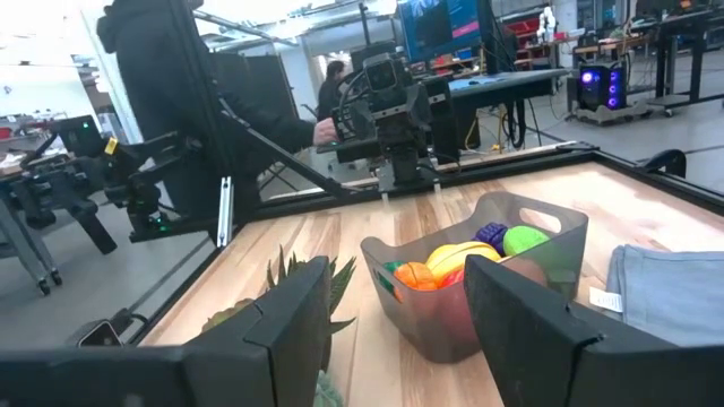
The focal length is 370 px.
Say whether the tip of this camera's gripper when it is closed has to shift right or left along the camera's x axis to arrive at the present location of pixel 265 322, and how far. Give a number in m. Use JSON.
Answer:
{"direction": "left", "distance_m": 0.028}

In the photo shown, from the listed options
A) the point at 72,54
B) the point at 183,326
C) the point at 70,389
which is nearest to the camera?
the point at 70,389

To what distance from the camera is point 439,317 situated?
0.285 metres

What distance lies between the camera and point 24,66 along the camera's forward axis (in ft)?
11.049

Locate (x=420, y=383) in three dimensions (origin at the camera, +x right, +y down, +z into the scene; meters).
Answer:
(0.047, 0.149, 0.304)

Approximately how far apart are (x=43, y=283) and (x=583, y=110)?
567.3 cm

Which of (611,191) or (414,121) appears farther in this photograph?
(611,191)

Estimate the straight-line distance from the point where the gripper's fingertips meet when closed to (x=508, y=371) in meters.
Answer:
0.039

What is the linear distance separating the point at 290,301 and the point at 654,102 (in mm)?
5111

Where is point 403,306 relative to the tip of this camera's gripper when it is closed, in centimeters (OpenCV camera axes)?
(2.5, 7.2, 21.5)

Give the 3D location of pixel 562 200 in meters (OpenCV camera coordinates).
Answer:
(0.318, -0.007, 0.581)

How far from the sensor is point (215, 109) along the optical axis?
28.34 inches

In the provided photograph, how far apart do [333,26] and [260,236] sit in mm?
4338

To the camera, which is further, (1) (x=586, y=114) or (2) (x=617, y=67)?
(1) (x=586, y=114)

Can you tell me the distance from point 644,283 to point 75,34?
484.2cm

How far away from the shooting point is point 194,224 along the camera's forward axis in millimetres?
815

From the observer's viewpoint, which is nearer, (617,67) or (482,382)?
(482,382)

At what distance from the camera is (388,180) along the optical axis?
0.780 metres

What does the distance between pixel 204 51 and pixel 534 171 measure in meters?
0.687

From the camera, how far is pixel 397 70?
1.834 feet

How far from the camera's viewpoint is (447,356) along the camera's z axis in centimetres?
30.4

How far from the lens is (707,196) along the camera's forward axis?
46.9 cm

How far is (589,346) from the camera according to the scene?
58 mm

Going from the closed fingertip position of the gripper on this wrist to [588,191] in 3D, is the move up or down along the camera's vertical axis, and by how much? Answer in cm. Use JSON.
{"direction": "up", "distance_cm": 4.0}

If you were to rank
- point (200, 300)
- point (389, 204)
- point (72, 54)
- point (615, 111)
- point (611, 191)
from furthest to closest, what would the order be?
point (615, 111), point (72, 54), point (389, 204), point (611, 191), point (200, 300)

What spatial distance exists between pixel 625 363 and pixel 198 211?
0.929 meters

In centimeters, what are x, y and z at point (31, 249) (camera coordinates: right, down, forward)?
(-255.9, 34.3, 279.5)
